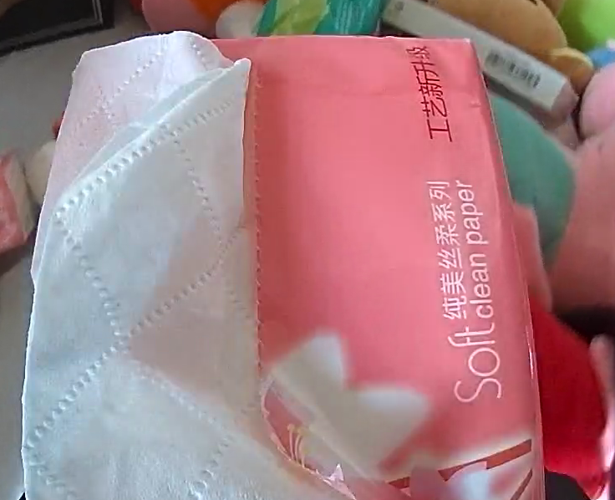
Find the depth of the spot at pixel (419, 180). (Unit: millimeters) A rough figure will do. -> 91
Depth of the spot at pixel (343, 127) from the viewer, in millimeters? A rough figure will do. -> 94
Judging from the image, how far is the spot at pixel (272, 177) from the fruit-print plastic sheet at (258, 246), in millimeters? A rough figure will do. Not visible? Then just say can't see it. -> can't see it
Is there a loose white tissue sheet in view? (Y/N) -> Y
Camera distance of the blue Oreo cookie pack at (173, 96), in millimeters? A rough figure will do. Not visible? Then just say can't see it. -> can't see it
